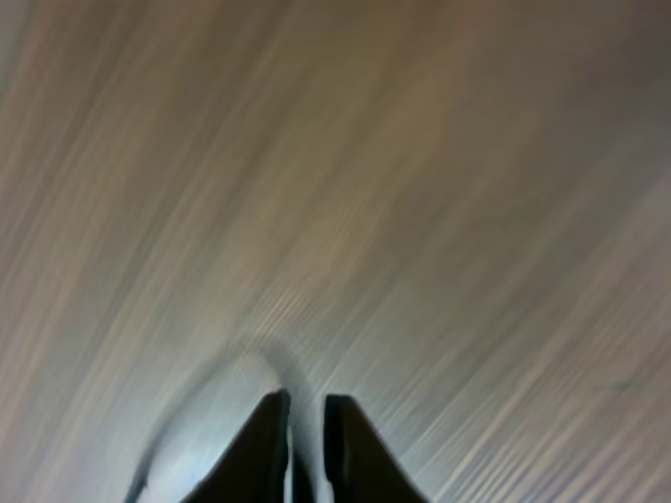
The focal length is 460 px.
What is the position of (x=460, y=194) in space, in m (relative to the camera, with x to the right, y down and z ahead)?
(0.075, -0.034, 0.278)

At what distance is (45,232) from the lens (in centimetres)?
39.4

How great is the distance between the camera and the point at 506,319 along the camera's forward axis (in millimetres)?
269

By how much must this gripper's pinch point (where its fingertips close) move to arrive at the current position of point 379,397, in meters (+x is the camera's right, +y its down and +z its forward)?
(0.033, 0.059, 0.199)

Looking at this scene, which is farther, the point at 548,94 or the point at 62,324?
the point at 62,324

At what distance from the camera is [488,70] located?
0.272 m

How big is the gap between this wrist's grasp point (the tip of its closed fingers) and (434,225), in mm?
205

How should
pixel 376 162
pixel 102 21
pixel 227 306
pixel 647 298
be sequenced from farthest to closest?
1. pixel 102 21
2. pixel 227 306
3. pixel 376 162
4. pixel 647 298

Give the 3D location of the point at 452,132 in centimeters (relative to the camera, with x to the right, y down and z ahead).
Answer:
(7.1, -7.3, 27.9)

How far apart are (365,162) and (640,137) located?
151mm

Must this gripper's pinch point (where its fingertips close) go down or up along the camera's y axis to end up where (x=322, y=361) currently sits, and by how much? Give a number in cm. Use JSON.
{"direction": "down", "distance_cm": 3.9}

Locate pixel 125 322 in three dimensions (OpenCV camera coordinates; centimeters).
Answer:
(-17.3, 5.8, 36.2)

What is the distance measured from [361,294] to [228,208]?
117mm

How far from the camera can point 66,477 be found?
384 millimetres

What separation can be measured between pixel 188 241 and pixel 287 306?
3.79 inches

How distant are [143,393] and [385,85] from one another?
0.296m

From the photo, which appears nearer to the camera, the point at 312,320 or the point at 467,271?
the point at 467,271

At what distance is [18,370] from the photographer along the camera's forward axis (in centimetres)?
40.5

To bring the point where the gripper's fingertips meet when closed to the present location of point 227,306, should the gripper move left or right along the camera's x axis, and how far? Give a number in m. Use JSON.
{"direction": "left", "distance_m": 0.075}

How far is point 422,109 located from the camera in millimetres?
285

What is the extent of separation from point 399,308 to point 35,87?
38.2 centimetres

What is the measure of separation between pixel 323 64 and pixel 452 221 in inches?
5.38

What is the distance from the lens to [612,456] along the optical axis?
25.2cm

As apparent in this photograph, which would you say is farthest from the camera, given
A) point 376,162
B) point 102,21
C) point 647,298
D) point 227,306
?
point 102,21

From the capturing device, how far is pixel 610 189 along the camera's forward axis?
252 millimetres

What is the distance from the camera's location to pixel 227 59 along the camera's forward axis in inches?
13.05
